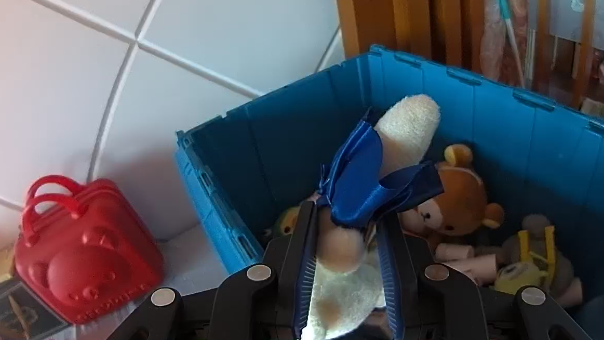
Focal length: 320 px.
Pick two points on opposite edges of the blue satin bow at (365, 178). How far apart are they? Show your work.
True span ~ 2.9 cm
Edge pixels: (336, 154), (404, 210)
Apparent span = sqrt((404 - 336)**2 + (210 - 154)**2) = 88 px
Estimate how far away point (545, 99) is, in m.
0.368
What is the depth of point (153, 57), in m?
0.530
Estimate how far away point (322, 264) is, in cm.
10.1
